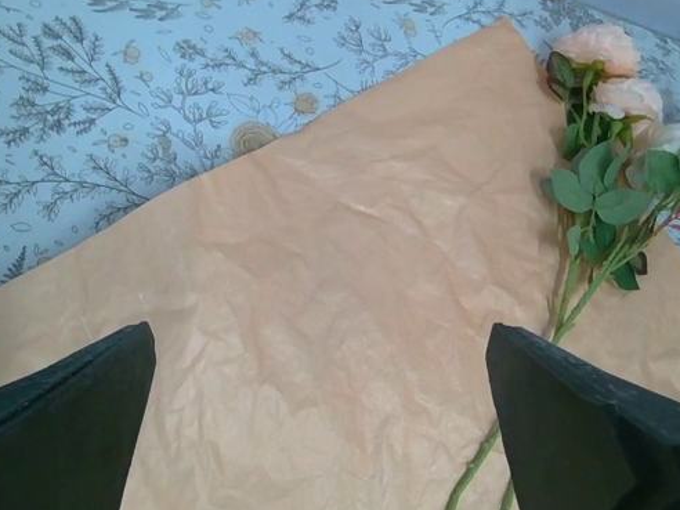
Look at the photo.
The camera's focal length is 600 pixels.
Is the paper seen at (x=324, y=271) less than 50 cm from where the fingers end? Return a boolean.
true
